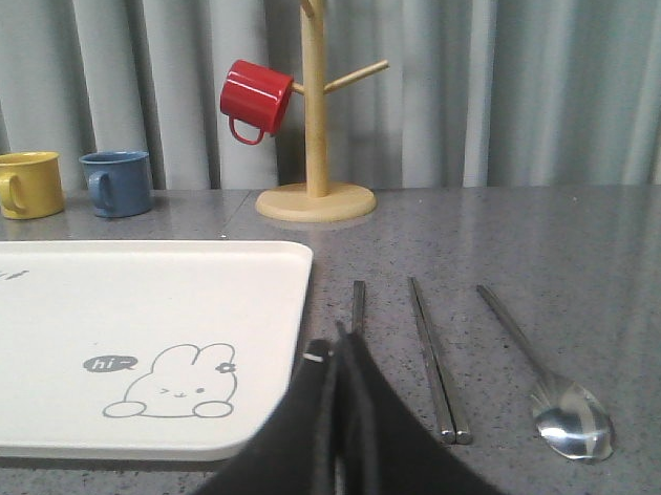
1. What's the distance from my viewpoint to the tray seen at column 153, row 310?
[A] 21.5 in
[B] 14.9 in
[B] 14.9 in
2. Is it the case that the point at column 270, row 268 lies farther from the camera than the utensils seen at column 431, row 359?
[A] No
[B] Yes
[B] Yes
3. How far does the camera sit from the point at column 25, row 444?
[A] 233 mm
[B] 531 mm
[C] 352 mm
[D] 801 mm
[A] 233 mm
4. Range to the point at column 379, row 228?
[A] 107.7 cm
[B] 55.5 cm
[B] 55.5 cm
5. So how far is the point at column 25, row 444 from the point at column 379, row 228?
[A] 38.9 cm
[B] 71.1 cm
[A] 38.9 cm
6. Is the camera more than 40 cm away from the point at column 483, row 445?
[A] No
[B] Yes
[A] No
